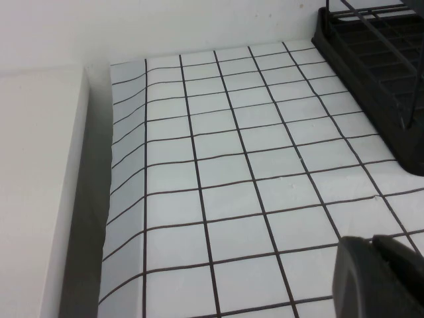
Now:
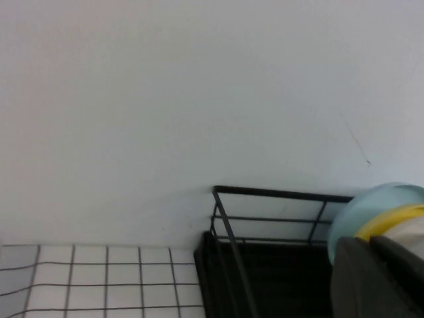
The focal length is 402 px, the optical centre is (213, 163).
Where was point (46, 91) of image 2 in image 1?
out of view
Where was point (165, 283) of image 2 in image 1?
[285, 66]
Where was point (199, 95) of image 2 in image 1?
out of view
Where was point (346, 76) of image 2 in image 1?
out of view
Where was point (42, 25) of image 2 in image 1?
out of view
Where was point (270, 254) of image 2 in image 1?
[406, 21]
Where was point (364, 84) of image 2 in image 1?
out of view
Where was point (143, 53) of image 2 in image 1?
out of view
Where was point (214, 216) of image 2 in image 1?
out of view
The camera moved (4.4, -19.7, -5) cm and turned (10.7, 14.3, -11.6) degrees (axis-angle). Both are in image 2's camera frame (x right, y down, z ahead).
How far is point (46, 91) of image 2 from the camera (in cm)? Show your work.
Same point in image 1: out of view, so can't triangulate
Depth ≈ 47.4 cm
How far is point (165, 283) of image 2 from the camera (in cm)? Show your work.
Same point in image 1: (285, 66)
Lens distortion: small
With the camera's turn undone = (285, 66) rotated by (-10.7, -14.3, 11.6) degrees = (194, 149)
Shift in y = 149 − 283 = -134 px
Pixels from centre = 149 − 163 = -14 px
Depth = (focal length × move down − pixels from centre × move ahead) / shift = (402 × (-19.7) − (-14) × (-5)) / (-134) = (-7919.4 − 70) / (-134) = -7989.4 / (-134) = 59.6 cm
